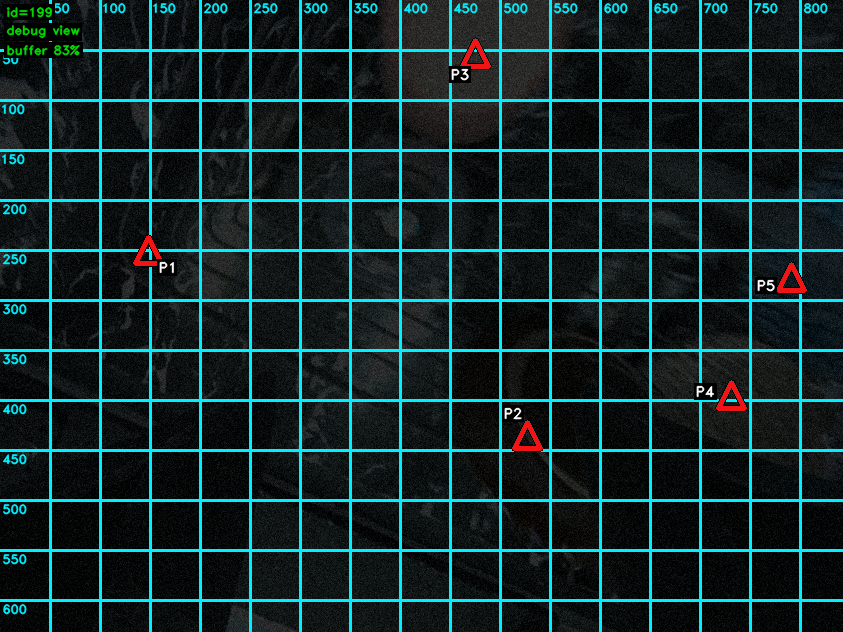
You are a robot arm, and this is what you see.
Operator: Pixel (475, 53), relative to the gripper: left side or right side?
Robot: Should be right.
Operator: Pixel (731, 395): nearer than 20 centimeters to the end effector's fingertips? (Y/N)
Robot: N
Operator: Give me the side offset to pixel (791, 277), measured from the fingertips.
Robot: That's 22.2 centimeters to the right.
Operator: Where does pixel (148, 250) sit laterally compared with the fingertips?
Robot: That's 18.9 centimeters to the left.
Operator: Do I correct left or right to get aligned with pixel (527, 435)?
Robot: Right, as far as I can tell.
